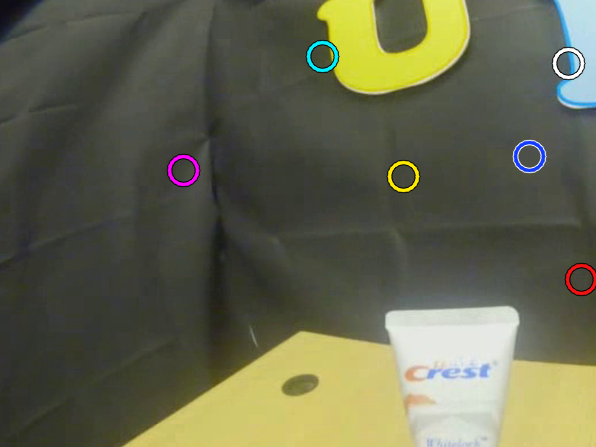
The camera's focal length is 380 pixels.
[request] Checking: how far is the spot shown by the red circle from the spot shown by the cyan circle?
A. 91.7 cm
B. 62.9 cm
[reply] B
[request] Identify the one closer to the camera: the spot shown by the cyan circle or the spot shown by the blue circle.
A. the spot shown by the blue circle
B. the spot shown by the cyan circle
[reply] A
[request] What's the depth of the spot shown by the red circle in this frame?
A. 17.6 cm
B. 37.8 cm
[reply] B
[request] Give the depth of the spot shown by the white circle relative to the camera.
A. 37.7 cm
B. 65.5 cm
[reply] A
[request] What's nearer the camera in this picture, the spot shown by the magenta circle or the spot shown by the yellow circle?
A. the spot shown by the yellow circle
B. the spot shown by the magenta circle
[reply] A
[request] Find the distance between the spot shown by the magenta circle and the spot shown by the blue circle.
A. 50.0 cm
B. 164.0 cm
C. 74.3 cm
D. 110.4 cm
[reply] C
